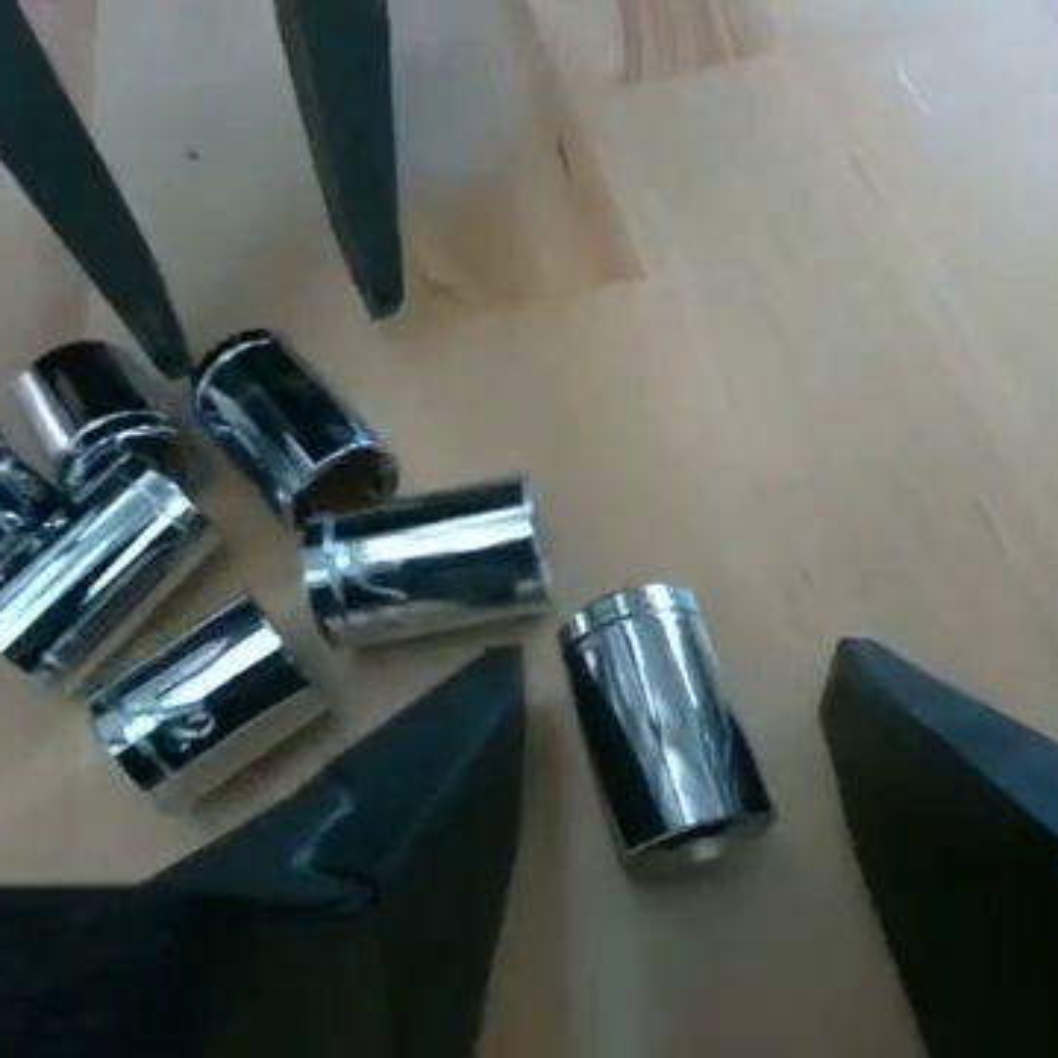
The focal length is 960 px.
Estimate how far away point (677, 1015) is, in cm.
9.0
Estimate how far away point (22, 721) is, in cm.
10.9
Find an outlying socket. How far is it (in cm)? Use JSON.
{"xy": [665, 724], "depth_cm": 9.5}
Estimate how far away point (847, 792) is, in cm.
10.0
